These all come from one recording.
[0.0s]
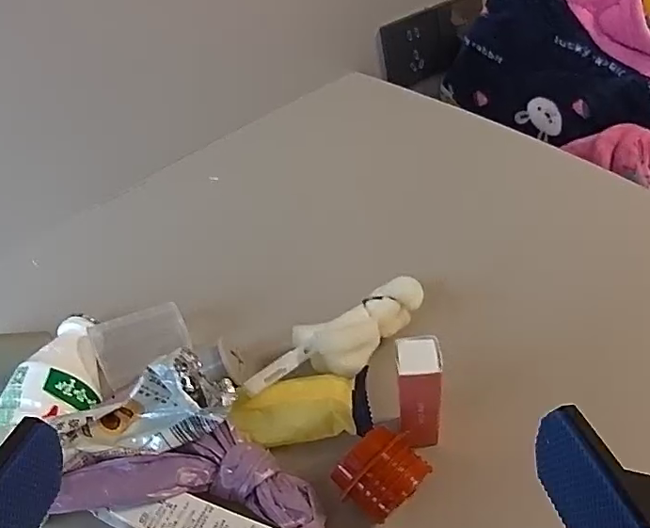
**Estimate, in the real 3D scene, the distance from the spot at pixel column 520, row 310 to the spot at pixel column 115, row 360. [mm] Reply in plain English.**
My estimate is 237 mm.

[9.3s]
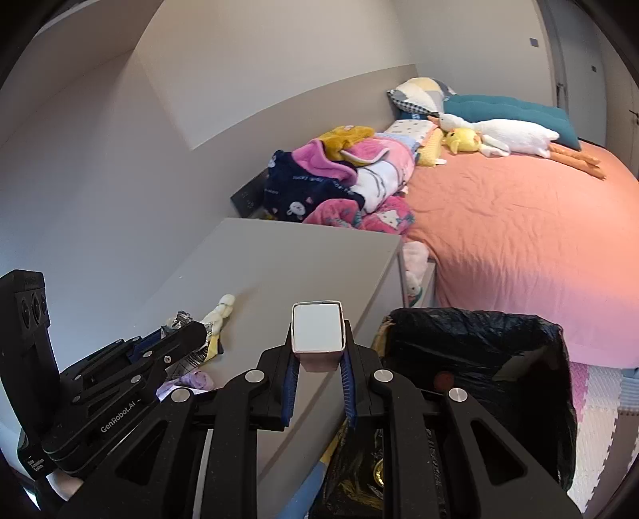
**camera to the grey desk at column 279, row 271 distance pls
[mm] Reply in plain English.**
Maybe 403 mm.

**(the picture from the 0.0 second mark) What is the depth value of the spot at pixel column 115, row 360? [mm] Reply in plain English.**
It's about 314 mm away.

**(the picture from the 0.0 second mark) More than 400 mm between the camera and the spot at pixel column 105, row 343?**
No

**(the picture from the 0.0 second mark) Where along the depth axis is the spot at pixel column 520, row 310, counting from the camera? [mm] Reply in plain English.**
325 mm or so.

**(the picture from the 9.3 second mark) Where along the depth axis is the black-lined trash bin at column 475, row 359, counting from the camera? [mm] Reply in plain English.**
About 368 mm from the camera.

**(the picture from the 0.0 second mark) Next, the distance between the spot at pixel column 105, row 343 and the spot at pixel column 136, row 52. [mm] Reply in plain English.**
Just about 271 mm.

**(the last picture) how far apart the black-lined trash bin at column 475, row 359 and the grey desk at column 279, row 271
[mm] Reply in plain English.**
Estimated: 393 mm.

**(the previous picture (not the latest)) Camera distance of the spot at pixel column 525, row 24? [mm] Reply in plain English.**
The depth is 552 mm.

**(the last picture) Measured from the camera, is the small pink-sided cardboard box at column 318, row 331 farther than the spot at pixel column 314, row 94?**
No

